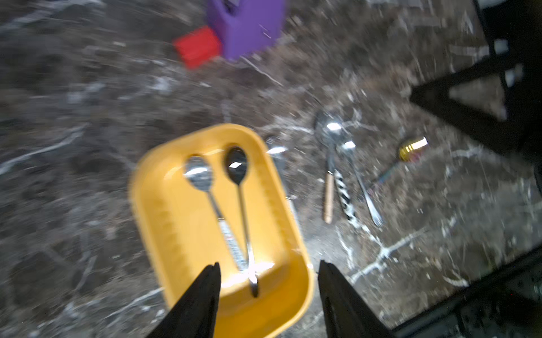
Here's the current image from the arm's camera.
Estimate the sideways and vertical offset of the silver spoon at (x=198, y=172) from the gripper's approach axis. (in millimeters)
left: 99 and down: 45

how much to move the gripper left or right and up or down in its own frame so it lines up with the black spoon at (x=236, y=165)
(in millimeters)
left: 45 and down: 39

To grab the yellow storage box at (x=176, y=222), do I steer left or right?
left

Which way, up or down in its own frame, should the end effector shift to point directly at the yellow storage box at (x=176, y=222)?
down

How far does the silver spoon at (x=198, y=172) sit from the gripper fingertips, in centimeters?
20.7

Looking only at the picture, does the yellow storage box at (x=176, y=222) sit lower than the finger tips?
no

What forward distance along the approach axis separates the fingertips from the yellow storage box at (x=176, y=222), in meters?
0.147

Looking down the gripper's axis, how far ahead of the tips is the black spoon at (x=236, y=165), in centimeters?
18.5

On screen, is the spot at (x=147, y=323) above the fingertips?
no

